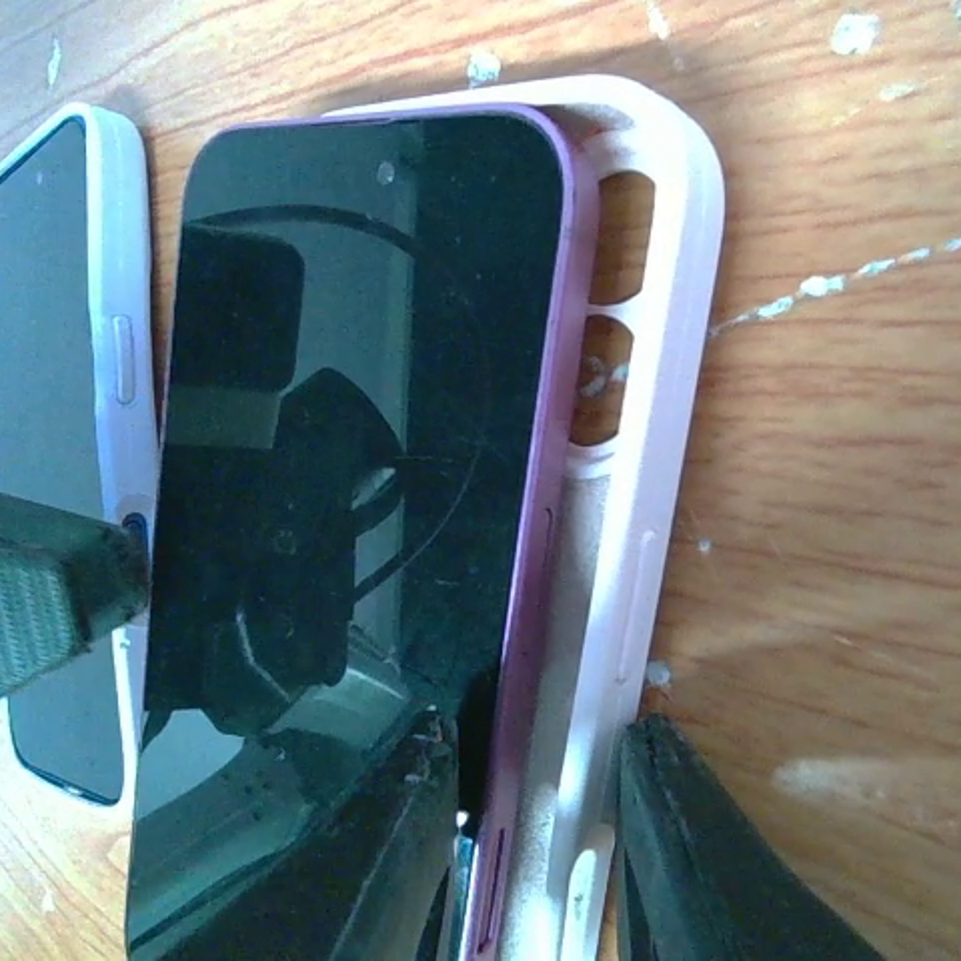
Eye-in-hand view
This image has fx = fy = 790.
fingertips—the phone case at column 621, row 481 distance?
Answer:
It measures 0.035 m.
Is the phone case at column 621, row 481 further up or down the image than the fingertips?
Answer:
In the image, the phone case at column 621, row 481 appears further up.
